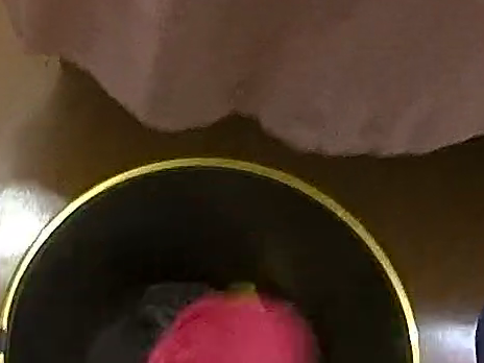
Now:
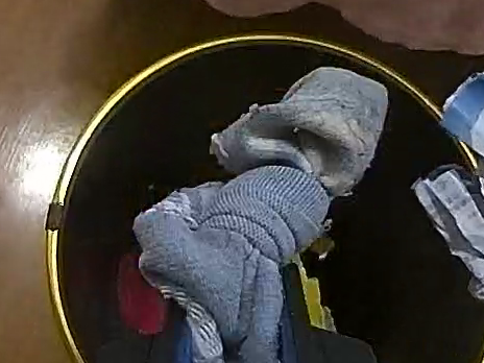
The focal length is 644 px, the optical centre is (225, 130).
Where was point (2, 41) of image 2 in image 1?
out of view
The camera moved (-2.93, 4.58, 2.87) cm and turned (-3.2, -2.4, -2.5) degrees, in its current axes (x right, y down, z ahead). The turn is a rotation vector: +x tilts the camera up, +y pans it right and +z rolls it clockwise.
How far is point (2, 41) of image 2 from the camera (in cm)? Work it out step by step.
Same point in image 1: out of view, so can't triangulate
Depth: about 56.8 cm
